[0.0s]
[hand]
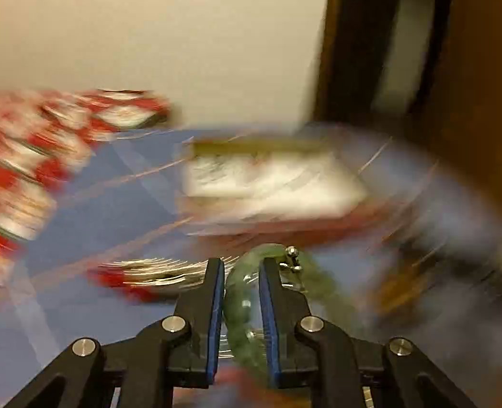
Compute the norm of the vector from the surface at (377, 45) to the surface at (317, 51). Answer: Roughly 183.1 centimetres in a straight line.
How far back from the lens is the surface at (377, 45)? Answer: Its depth is about 252.2 centimetres.
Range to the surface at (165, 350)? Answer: 6.8 centimetres.
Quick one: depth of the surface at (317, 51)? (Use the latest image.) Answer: The depth is 126.3 centimetres.
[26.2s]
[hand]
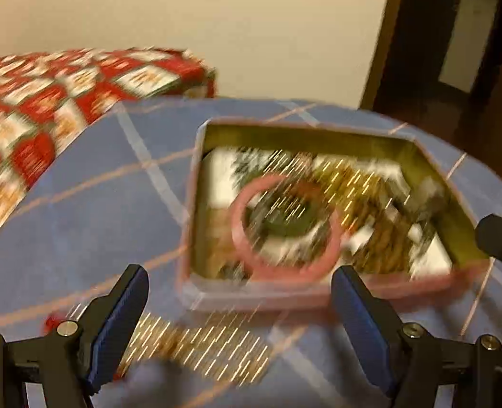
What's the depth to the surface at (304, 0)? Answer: 102.0 centimetres.
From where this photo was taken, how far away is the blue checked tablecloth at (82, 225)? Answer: It's 18.7 centimetres away.
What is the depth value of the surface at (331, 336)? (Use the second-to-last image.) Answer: The depth is 7.3 centimetres.
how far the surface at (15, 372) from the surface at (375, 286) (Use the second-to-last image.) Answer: roughly 28.6 centimetres
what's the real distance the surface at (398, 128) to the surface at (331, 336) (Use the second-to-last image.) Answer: About 280.0 centimetres.
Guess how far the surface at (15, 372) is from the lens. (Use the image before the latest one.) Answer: I'd say 12.4 centimetres.
